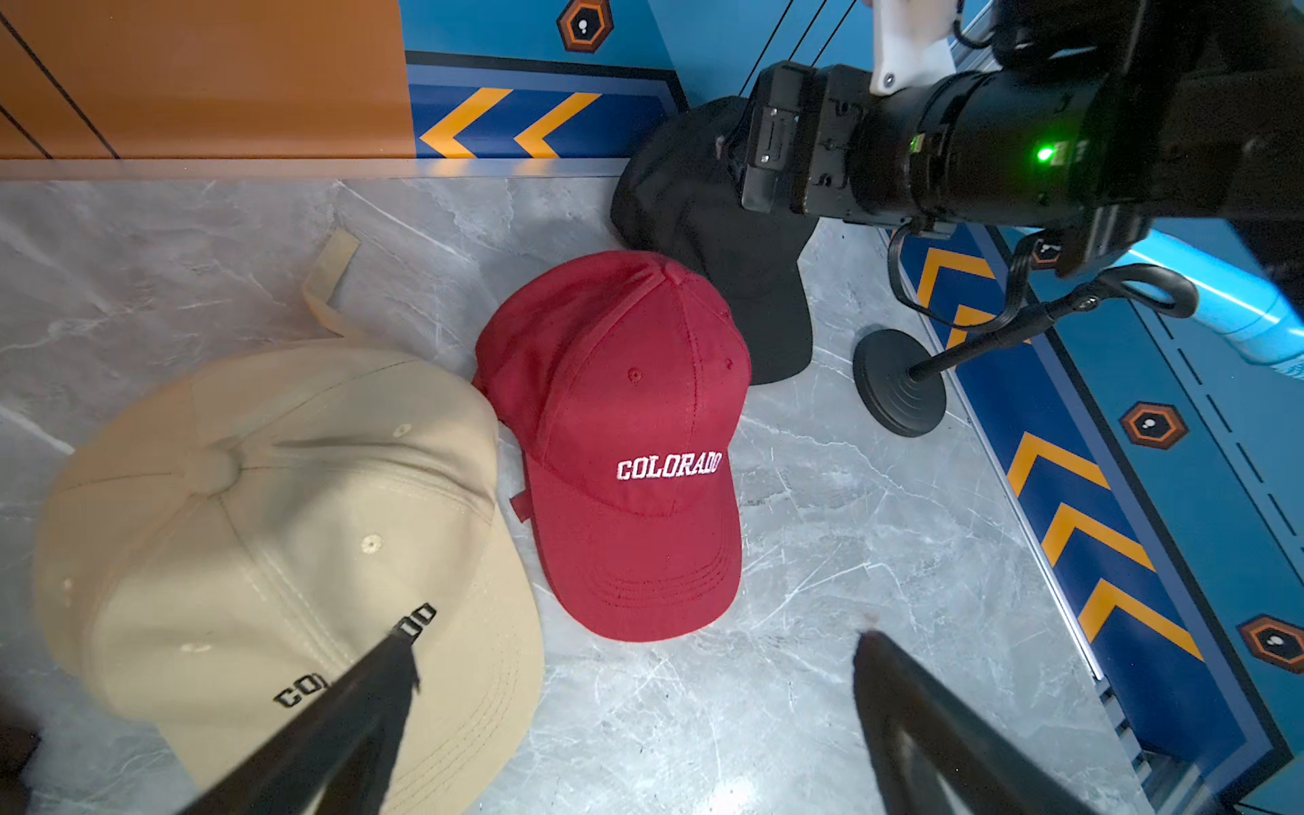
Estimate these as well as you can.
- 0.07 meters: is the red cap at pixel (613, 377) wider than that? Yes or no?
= yes
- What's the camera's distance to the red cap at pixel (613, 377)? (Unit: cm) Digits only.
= 27.2
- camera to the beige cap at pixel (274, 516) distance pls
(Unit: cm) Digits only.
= 17.1
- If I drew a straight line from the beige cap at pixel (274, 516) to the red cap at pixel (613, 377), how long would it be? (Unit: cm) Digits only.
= 16.7
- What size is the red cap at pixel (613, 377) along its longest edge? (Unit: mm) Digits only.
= 252
